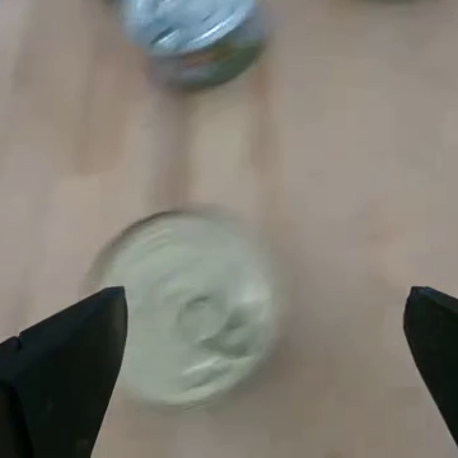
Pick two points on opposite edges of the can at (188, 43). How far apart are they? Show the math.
Physical size ≈ 7.5 cm
Endpoints: (138, 43), (262, 43)
Size in pixels = 262 − 138 = 124 px
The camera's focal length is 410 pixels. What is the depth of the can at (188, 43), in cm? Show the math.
Distance from the camera = focal length × physical size / size in pixels = 410 × 7.5 / 124 = 24.8 cm
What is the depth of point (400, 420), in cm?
17.4
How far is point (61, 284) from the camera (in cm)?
23.1
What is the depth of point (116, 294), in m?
0.098
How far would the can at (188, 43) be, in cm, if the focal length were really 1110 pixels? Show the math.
Distance from the camera = focal length × physical size / size in pixels = 1110 × 7.5 / 124 = 67.1 cm
